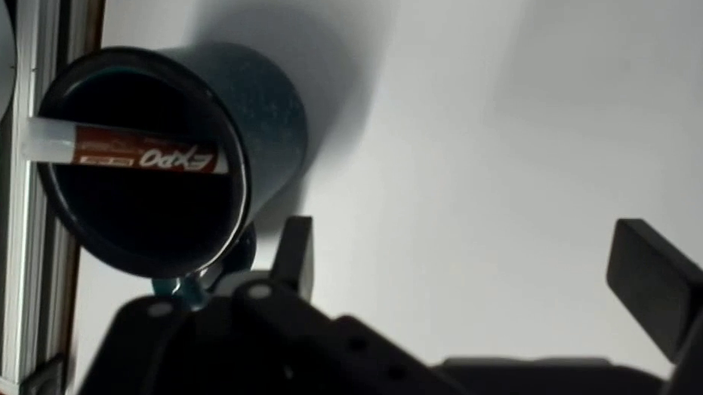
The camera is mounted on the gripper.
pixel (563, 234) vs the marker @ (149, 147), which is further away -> Pixel (563, 234).
